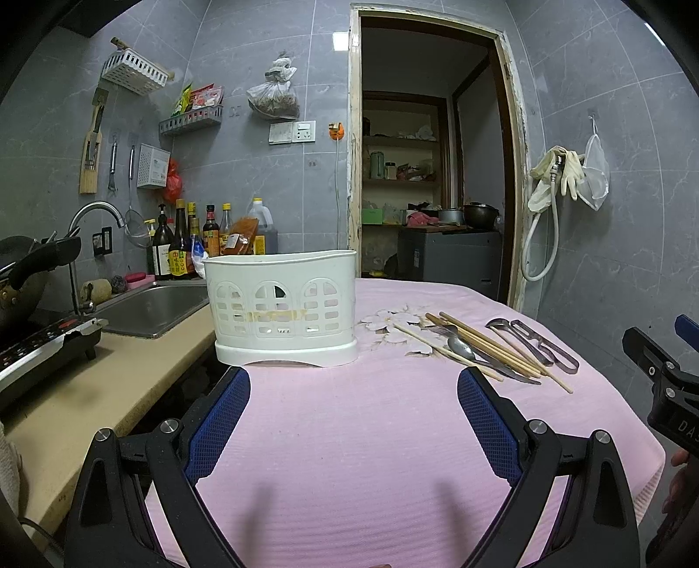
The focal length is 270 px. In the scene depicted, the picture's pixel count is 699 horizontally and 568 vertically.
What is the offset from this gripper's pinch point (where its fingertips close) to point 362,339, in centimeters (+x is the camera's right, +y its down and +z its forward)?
(1.6, 2.9, 24.5)

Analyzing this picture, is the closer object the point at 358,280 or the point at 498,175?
the point at 358,280

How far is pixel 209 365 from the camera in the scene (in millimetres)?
349

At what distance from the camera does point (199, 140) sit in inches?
32.37

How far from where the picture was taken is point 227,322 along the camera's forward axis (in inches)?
11.55

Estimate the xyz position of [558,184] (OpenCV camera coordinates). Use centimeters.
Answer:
(76.8, -40.8, 70.7)

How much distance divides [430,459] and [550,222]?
3.704 feet

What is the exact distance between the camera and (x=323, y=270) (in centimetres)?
28.4

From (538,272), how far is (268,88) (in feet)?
4.237

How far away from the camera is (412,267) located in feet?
4.886

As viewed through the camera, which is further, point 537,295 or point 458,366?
point 537,295

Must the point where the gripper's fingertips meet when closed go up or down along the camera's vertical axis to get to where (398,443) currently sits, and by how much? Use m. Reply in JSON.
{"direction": "down", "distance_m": 0.079}

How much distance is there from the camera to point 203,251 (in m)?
0.793

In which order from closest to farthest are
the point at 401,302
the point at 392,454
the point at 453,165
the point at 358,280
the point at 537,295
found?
the point at 392,454 < the point at 401,302 < the point at 358,280 < the point at 537,295 < the point at 453,165

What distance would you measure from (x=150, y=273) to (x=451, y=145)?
2.260 metres

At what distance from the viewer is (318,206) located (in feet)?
2.997

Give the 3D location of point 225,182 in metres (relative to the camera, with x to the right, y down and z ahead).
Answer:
(-0.476, -0.425, 0.876)

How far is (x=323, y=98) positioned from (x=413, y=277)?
1.044m

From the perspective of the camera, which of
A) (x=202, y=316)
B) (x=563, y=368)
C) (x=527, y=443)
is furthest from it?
(x=202, y=316)

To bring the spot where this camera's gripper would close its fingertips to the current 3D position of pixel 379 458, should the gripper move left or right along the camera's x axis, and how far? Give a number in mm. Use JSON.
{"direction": "right", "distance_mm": 21}

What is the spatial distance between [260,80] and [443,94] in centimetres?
178.9

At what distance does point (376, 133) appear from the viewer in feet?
6.599

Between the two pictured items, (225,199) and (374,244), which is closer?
(225,199)

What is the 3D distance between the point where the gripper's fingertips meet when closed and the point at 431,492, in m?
0.105

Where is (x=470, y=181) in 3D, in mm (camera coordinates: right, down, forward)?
(883, -839, 1721)

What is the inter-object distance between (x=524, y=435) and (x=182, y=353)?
0.376 metres

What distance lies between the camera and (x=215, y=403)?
7.9cm
